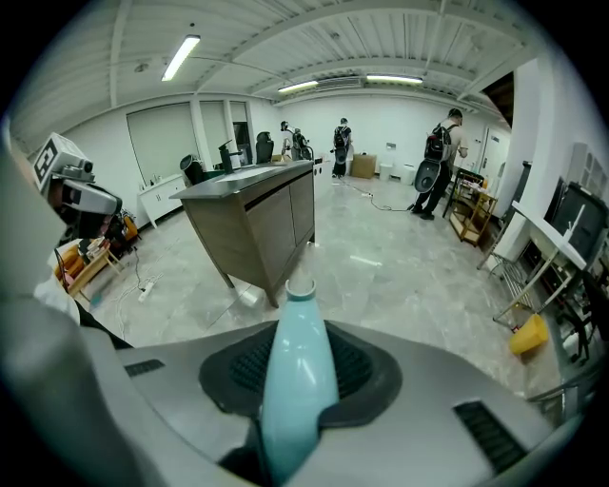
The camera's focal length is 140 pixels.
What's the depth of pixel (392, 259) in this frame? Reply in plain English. Seen from the camera, pixel (392, 259) lies at a depth of 3.8 ft.
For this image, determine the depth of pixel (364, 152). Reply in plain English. The distance between the lens and pixel (364, 152) is 11.5 ft.
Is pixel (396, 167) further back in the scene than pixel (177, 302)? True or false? True.
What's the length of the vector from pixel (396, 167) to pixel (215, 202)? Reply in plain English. The actual distance between pixel (396, 167) and pixel (215, 202) is close to 15.8 ft.
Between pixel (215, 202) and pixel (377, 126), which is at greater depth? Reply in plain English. Checking pixel (215, 202) against pixel (377, 126), the farther from the camera turns out to be pixel (377, 126).
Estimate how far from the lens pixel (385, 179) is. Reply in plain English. Pixel (385, 179) has a depth from the camera of 11.6 ft.
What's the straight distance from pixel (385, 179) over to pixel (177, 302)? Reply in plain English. A straight line from pixel (385, 179) to pixel (177, 302) would be 16.1 ft long.
